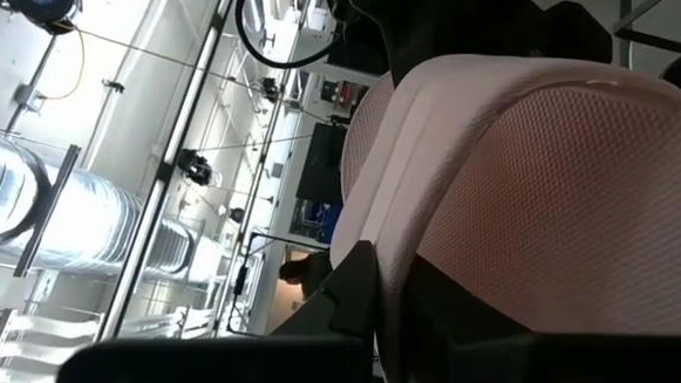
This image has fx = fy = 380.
(1) Note to self: check how much farther the surface at <117, 205> is from the camera than the surface at <551, 273>. Tell me briefly.
Solution: by 8.2 ft
(2) am i right that the surface at <612, 134> is further from camera than the surface at <32, 4>
Answer yes or no.
Solution: no
(3) How far away does the surface at <2, 226> sit from the point where this was shot? Tell me briefly.
Solution: The depth is 5.8 ft.
(4) What is the true 3D distance from the surface at <32, 4> to the surface at <551, 273>? Tell me briefly.
Solution: That's roughly 9.3 ft.
(5) please estimate depth for the surface at <20, 299>
Tell me briefly.
Solution: It's about 8.5 ft away.
(6) For this image, determine the depth of the surface at <164, 244>. Tell me briefly.
Solution: The depth is 12.0 ft.
(7) The surface at <2, 226> from the surface at <612, 134>, distance? Tell me briefly.
Solution: About 7.7 ft.
